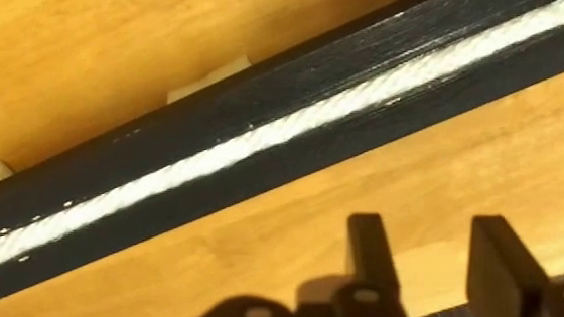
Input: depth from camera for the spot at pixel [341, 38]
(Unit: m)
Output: 0.351 m
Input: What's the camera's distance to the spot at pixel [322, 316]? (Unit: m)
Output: 0.128 m
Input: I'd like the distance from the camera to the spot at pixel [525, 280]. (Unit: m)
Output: 0.135 m
